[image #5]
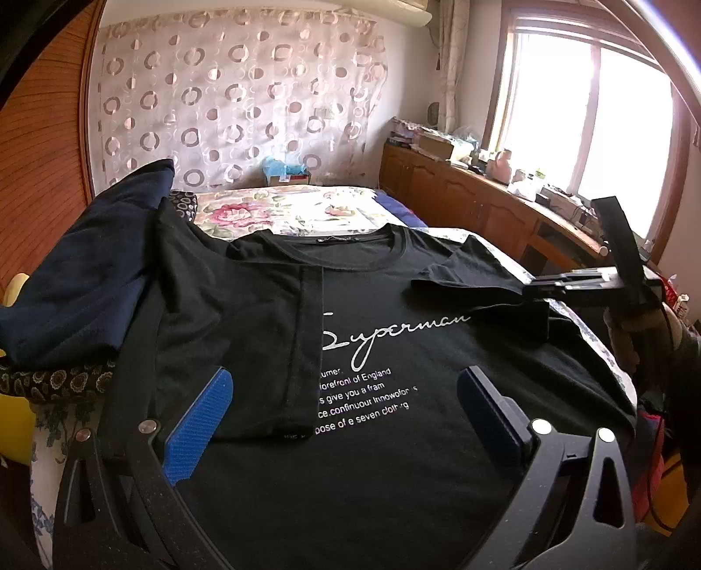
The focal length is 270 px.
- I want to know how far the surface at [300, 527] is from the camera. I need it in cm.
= 10.1
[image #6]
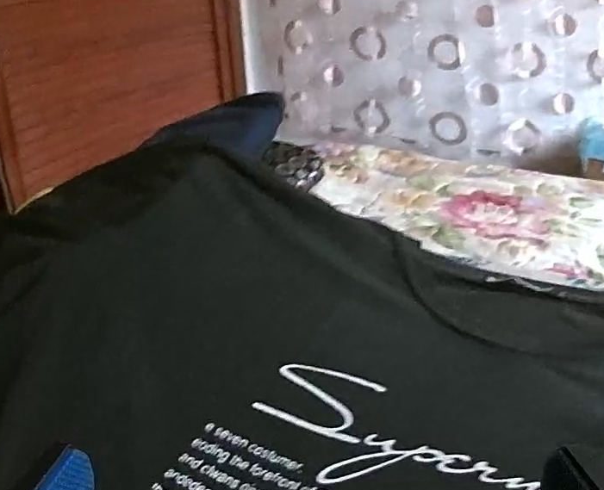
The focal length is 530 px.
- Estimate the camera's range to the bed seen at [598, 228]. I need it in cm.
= 103.4
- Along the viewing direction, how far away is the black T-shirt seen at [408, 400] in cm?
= 28.4
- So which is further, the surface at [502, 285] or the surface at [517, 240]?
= surface at [517, 240]
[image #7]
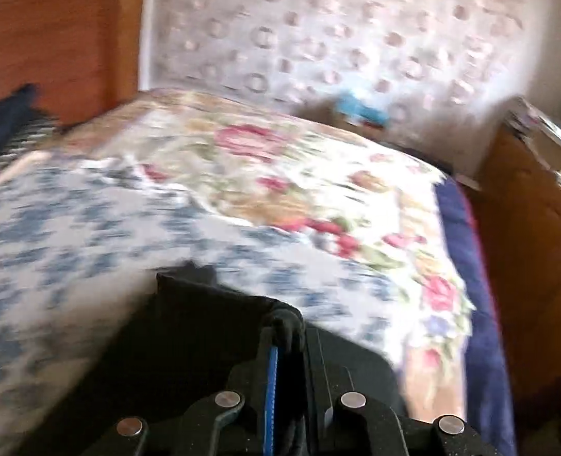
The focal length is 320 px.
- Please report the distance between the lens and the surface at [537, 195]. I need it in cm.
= 112.9
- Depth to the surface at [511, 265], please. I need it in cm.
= 120.9
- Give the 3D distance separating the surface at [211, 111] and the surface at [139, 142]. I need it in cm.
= 37.9
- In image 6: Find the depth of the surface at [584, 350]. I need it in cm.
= 30.5
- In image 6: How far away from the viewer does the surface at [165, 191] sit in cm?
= 41.5
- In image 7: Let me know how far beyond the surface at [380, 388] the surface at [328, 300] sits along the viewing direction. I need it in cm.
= 5.8
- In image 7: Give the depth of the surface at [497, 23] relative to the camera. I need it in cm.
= 122.7
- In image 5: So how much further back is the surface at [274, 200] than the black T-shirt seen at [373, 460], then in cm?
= 98.0
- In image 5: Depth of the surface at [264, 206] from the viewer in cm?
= 104.9
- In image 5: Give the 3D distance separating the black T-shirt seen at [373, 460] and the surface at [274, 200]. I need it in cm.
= 115.6
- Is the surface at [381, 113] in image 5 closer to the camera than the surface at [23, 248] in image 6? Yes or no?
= No.
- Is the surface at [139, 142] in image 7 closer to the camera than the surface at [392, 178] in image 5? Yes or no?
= Yes.
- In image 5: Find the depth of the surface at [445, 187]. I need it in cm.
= 153.8
